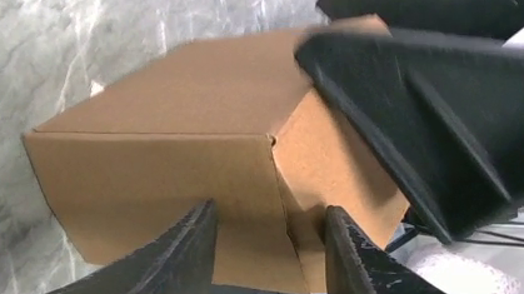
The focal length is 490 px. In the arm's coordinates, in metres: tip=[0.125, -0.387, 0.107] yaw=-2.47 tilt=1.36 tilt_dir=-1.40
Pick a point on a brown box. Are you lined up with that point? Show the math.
Brown box: pixel (220, 121)
Spot straight below the gripper: (256, 213)
Error right in the image ≈ -0.008 m
Error up in the image ≈ 0.029 m
Image right, in the arm's axes = (cos(yaw), sin(yaw)) = (cos(-2.47), sin(-2.47)) = (-0.783, -0.622)
Image up, in the arm's axes = (-sin(yaw), cos(yaw)) = (0.622, -0.783)
Move = error right * image right + error up * image up = -0.008 * (-0.783, -0.622) + 0.029 * (0.622, -0.783) = (0.024, -0.018) m
New position = tip + move = (0.125, -0.387) + (0.024, -0.018) = (0.149, -0.405) m
Length of the move = sqrt(0.024^2 + (-0.018)^2) = 0.030 m
Lined up (within 0.02 m)? 0.030 >= 0.02, so no
